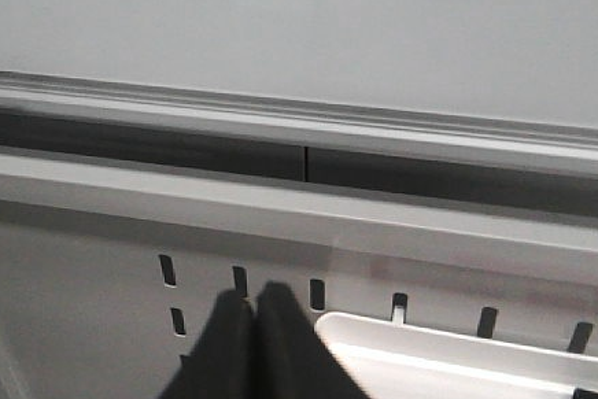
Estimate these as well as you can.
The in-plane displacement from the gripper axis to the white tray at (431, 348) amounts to 8.7 centimetres to the right and 13.3 centimetres down.
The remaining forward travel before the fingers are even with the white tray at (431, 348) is 17.5 centimetres.
